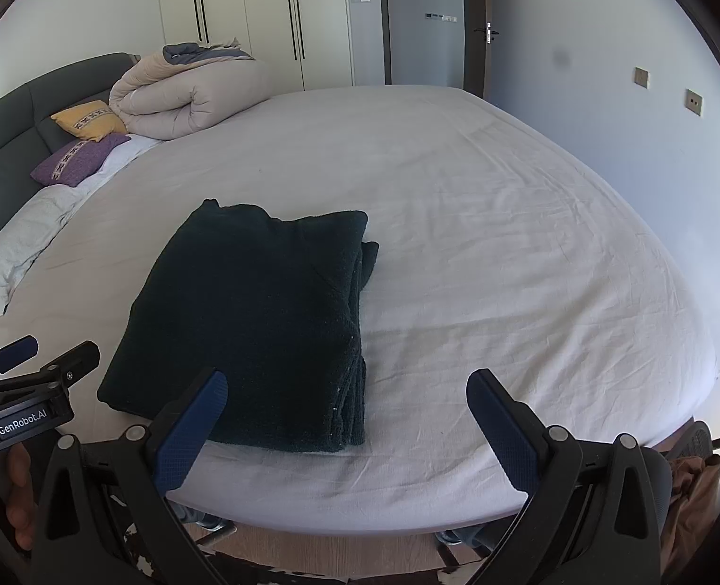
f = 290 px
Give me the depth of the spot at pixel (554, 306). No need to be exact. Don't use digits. twenty-seven centimetres
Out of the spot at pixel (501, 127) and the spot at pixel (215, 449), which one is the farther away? the spot at pixel (501, 127)
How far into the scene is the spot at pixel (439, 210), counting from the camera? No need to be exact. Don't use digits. forty centimetres
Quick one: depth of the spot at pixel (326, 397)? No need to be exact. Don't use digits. twenty centimetres
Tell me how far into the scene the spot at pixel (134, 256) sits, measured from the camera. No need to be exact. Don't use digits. thirty-seven centimetres
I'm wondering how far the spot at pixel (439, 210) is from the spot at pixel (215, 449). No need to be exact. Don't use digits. thirty-nine centimetres
